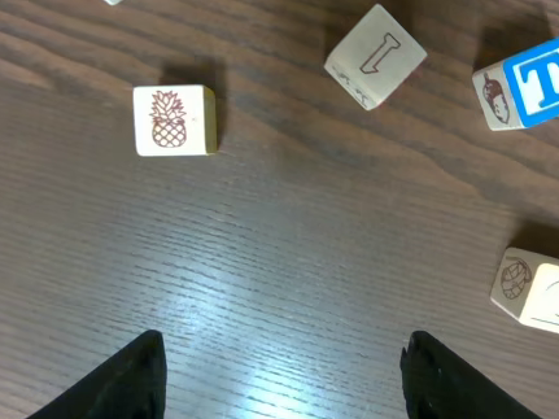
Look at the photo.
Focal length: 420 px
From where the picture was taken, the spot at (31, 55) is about 8.1 in away.
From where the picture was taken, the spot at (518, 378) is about 8.9 in away.
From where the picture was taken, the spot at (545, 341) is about 8.8 in away.
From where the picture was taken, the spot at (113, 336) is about 8.9 in away.
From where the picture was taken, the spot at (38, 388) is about 9.1 in away.
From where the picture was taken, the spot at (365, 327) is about 8.8 in away.
